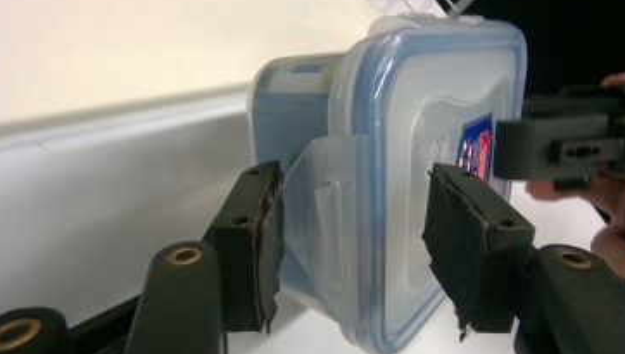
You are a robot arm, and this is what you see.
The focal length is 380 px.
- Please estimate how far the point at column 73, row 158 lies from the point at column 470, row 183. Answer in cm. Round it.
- About 15cm
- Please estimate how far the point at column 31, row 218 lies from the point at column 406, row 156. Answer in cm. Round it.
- About 13cm
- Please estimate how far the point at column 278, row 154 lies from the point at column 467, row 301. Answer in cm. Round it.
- About 7cm
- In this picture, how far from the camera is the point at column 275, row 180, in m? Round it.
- About 0.10m
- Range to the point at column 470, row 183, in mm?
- About 88mm
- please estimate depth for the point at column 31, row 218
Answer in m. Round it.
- About 0.14m
